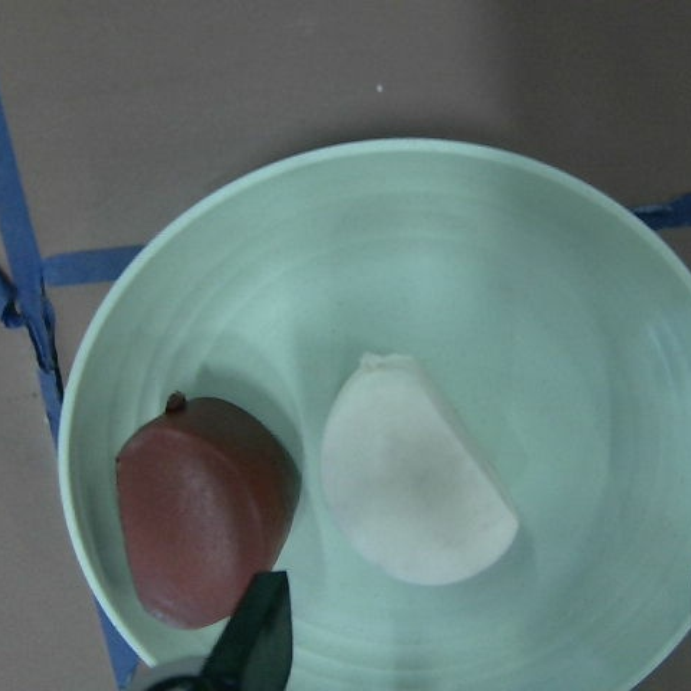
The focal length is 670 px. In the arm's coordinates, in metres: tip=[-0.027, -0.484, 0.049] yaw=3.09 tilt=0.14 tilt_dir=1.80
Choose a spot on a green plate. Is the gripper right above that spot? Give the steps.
Green plate: pixel (606, 317)
Going straight down, the gripper lands at: (477, 532)
Error right in the picture ≈ 0.042 m
Error up in the picture ≈ 0.054 m
Picture right, in the arm's axes = (cos(yaw), sin(yaw)) = (cos(3.09), sin(3.09)) = (-0.999, 0.052)
Picture up, in the arm's axes = (-sin(yaw), cos(yaw)) = (-0.052, -0.999)
Move = error right × picture right + error up × picture up = 0.042 × (-0.999, 0.052) + 0.054 × (-0.052, -0.999) = (-0.045, -0.052) m
Goal = tip + move = (-0.027, -0.484) + (-0.045, -0.052) = (-0.072, -0.536) m
Length of the move = √((-0.045)² + (-0.052)²) = 0.069 m
Lined up (within 0.02 m)? 0.069 ≥ 0.02, so no
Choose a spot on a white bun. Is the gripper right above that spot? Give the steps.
White bun: pixel (416, 488)
Going straight down, the gripper lands at: (477, 532)
Error right in the picture ≈ -0.017 m
Error up in the picture ≈ 0.012 m
Picture right, in the arm's axes = (cos(yaw), sin(yaw)) = (cos(3.09), sin(3.09)) = (-0.999, 0.052)
Picture up, in the arm's axes = (-sin(yaw), cos(yaw)) = (-0.052, -0.999)
Move = error right × picture right + error up × picture up = -0.017 × (-0.999, 0.052) + 0.012 × (-0.052, -0.999) = (0.016, -0.013) m
Goal = tip + move = (-0.027, -0.484) + (0.016, -0.013) = (-0.011, -0.497) m
Length of the move = √(0.016² + (-0.013)²) = 0.021 m
Lined up (within 0.02 m)? 0.021 ≥ 0.02, so no
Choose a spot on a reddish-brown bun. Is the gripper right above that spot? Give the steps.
Reddish-brown bun: pixel (202, 527)
Going straight down, the gripper lands at: (477, 532)
Error right in the picture ≈ -0.074 m
Error up in the picture ≈ 0.007 m
Picture right, in the arm's axes = (cos(yaw), sin(yaw)) = (cos(3.09), sin(3.09)) = (-0.999, 0.052)
Picture up, in the arm's axes = (-sin(yaw), cos(yaw)) = (-0.052, -0.999)
Move = error right × picture right + error up × picture up = -0.074 × (-0.999, 0.052) + 0.007 × (-0.052, -0.999) = (0.074, -0.011) m
Goal = tip + move = (-0.027, -0.484) + (0.074, -0.011) = (0.047, -0.495) m
Length of the move = √(0.074² + (-0.011)²) = 0.075 m
Lined up (within 0.02 m)? 0.075 ≥ 0.02, so no
